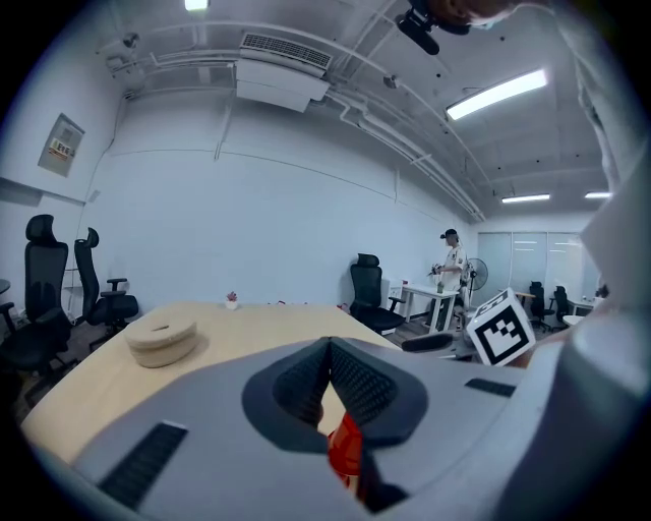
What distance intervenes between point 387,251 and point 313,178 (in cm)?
149.5

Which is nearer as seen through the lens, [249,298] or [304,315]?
[304,315]

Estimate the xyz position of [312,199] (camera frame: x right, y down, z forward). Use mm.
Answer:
(-149, -755, 1763)

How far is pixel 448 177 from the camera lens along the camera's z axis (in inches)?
82.18

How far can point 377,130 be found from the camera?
1542mm

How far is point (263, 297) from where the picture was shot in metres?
1.619

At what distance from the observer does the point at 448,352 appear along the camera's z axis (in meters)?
0.154

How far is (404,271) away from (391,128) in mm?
2152

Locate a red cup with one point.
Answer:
(347, 453)

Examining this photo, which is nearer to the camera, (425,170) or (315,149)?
(315,149)

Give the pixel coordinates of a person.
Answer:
[451,268]

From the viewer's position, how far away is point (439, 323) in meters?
2.337

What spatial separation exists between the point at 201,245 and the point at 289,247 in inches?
36.87

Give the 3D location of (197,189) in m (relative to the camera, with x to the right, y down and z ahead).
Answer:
(-1.338, -0.768, 1.248)

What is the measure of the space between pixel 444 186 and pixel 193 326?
3.770m

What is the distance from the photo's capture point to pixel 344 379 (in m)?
0.082

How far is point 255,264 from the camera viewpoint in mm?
1559

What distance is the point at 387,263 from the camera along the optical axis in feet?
7.488

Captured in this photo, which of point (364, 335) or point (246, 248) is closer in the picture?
point (364, 335)
